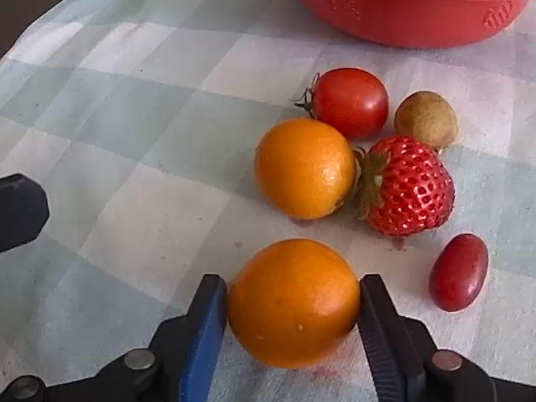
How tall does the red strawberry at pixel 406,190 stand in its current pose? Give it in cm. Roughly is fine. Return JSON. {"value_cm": 3}
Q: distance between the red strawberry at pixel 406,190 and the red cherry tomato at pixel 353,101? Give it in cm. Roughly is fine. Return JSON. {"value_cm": 5}
